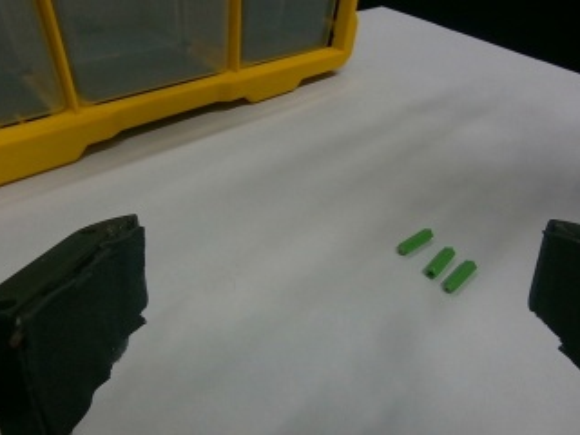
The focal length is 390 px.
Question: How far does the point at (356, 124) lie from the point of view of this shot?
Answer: about 31.5cm

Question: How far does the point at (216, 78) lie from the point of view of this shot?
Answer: about 28.8cm

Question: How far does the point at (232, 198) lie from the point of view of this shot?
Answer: about 22.7cm

